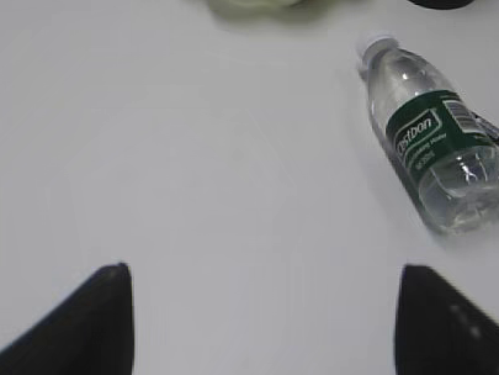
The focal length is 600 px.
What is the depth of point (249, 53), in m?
0.537
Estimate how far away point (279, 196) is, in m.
0.434
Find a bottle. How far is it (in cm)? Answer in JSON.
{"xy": [461, 174], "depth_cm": 38.1}
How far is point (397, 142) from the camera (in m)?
0.423
